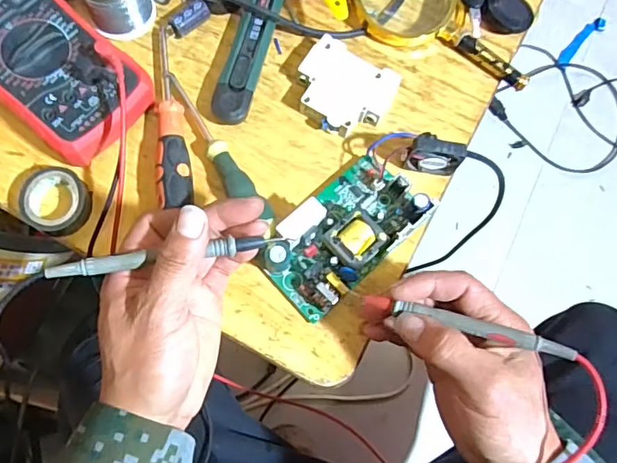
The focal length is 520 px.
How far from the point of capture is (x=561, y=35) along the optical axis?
1119 mm

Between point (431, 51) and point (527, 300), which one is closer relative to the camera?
point (431, 51)

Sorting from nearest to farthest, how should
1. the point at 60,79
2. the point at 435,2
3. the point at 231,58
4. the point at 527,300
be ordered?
the point at 60,79 < the point at 231,58 < the point at 435,2 < the point at 527,300

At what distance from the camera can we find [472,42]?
43.5 cm

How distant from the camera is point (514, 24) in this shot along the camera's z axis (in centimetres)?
44.6

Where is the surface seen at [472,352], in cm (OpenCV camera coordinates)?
(9.6, 7.0, 30.0)

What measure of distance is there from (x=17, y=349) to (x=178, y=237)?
27.27 inches

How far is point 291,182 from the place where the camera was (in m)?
0.403

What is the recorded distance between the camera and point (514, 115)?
3.472 feet

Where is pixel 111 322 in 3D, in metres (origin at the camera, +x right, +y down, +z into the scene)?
(-0.113, 0.052, 0.296)

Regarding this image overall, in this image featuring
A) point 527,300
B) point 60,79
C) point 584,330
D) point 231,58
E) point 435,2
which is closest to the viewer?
point 60,79

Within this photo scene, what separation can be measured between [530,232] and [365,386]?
0.443 meters

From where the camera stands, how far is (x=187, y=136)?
15.89 inches

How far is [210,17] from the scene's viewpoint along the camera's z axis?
433 millimetres

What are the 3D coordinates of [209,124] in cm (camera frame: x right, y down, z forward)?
(-7.9, -8.5, 41.1)

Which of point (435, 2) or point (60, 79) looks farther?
point (435, 2)

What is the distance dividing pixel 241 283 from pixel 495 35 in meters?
0.310

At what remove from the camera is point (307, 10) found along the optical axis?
446 mm

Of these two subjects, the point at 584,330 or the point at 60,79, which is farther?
the point at 584,330

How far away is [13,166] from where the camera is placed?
39.0 centimetres

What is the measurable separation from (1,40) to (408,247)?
1.086 feet

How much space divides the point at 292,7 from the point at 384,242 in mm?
226
